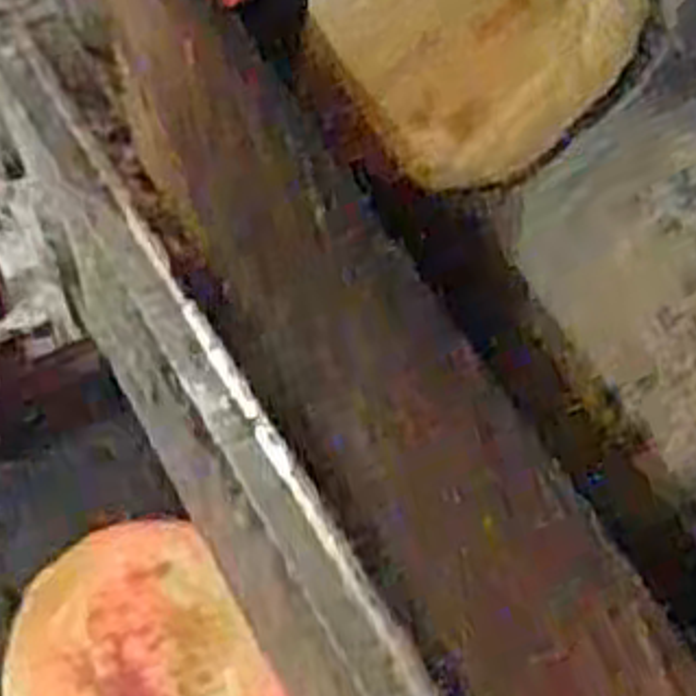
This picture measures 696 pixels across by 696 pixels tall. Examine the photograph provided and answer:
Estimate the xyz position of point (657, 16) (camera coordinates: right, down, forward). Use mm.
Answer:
(111, -119, 515)

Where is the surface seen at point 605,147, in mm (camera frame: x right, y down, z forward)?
(90, -70, 507)

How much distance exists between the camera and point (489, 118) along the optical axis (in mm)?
517

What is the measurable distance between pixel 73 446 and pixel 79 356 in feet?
0.18

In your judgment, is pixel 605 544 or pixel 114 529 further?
pixel 114 529

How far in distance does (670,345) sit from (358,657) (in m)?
0.17

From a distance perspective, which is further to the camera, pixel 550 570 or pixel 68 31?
pixel 68 31

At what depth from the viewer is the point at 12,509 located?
72.7 centimetres

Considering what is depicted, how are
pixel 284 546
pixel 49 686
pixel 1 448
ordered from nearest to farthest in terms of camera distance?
1. pixel 284 546
2. pixel 49 686
3. pixel 1 448

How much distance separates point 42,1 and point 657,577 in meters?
0.40

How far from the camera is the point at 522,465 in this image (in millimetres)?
508

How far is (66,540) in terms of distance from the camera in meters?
0.72

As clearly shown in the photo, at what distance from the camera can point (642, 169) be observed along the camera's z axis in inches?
19.65

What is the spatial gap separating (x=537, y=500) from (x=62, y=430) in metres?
0.31

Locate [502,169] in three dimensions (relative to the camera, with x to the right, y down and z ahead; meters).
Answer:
(0.055, -0.063, 0.518)

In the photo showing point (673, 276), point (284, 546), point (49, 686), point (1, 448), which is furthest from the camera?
point (1, 448)

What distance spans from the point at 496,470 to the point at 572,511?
0.124 feet

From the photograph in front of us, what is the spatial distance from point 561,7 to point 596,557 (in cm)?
19.2

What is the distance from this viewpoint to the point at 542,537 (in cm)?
50.2

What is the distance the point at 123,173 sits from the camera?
0.67 m

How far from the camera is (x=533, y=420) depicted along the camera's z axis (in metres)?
0.51

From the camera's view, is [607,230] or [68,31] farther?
[68,31]

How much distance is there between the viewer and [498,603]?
514 millimetres
